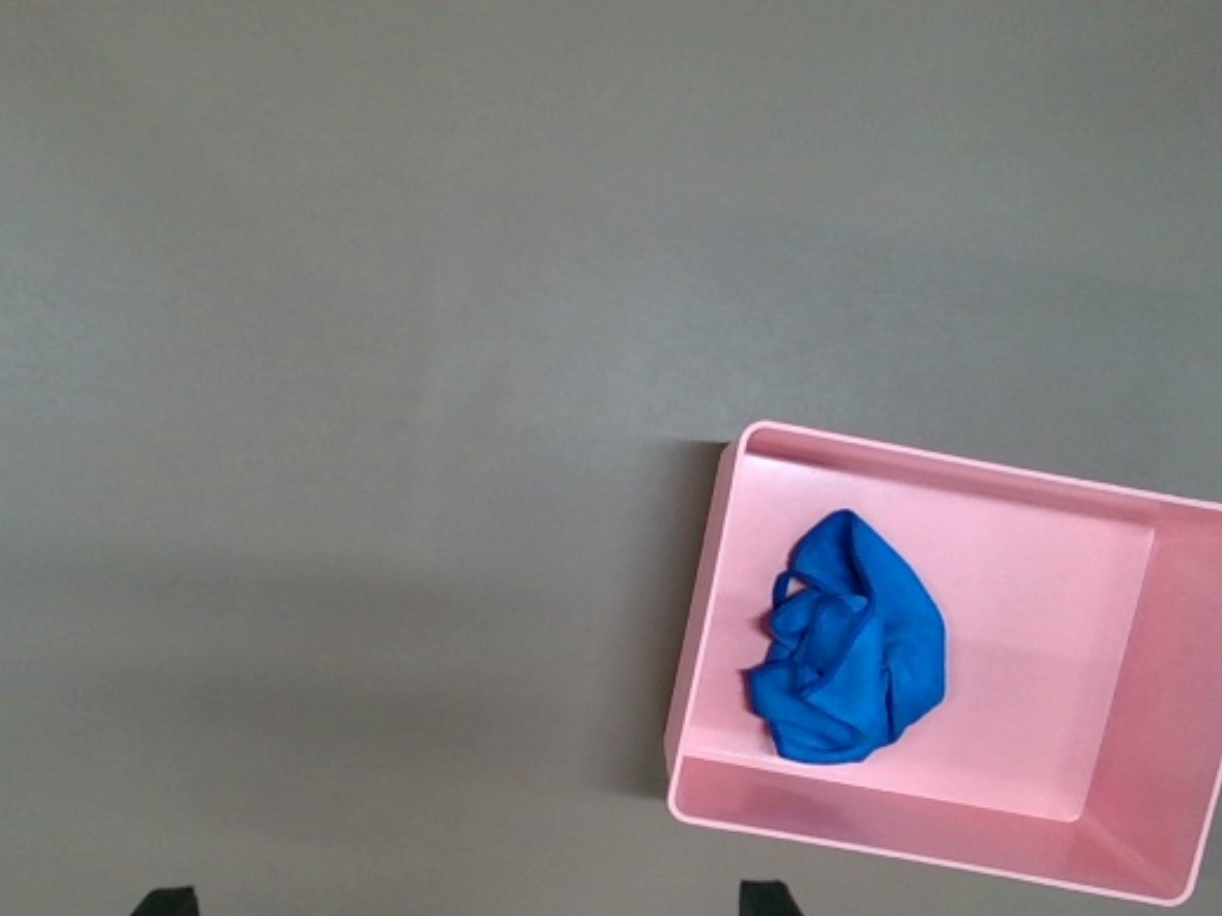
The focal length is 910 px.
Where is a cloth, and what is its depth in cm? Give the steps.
Location: (851, 672)
Endpoints: (757, 711), (919, 582)
Size in pixels = √((919 − 757)² + (711 − 582)²) = 207 px
Real size ≈ 13.8 cm
Depth = focal length × real size / size in pixels = 910 × 13.8 / 207 = 60.7 cm
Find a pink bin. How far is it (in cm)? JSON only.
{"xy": [1103, 606], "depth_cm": 62.6}
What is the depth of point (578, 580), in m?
0.634
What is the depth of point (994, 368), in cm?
61.1
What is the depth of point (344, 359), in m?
0.620
